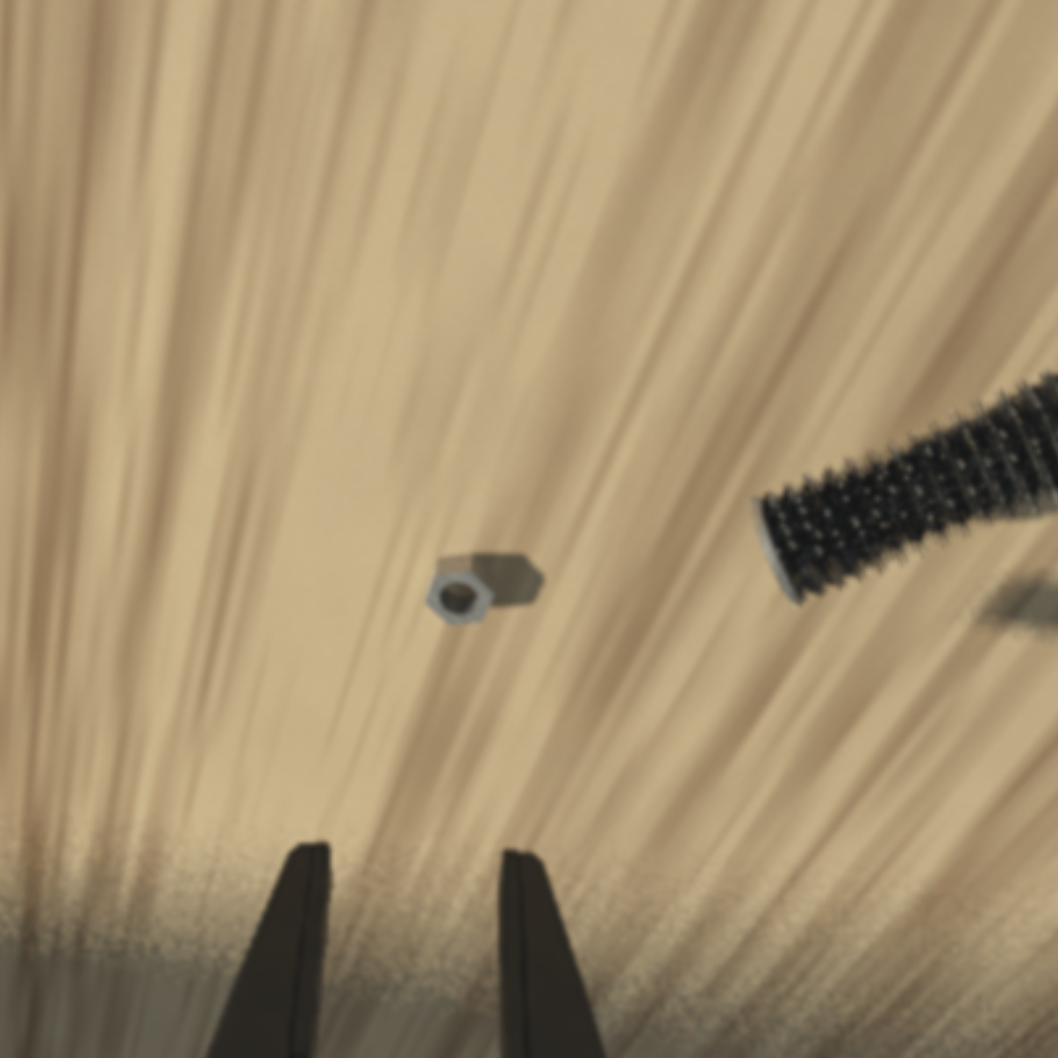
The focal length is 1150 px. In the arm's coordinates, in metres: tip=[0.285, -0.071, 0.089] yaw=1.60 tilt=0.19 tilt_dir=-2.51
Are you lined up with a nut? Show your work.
Nut: at (456, 604)
Where the gripper would land: (466, 590)
Error right in the image ≈ -0.001 m
Error up in the image ≈ -0.002 m
Image right, in the arm's axes = (cos(yaw), sin(yaw)) = (cos(1.60), sin(1.60)) = (-0.029, 1.000)
Image up, in the arm's axes = (-sin(yaw), cos(yaw)) = (-1.000, -0.029)
Move = error right × image right + error up × image up = -0.001 × (-0.029, 1.000) + (-0.002) × (-1.000, -0.029) = (0.002, -0.001) m
Target = tip + move = (0.285, -0.071) + (0.002, -0.001) = (0.287, -0.072) m
Distance to move = √(0.002² + (-0.001)²) = 0.002 m
Lined up (within 0.02 m)? 0.002 < 0.02, so yes
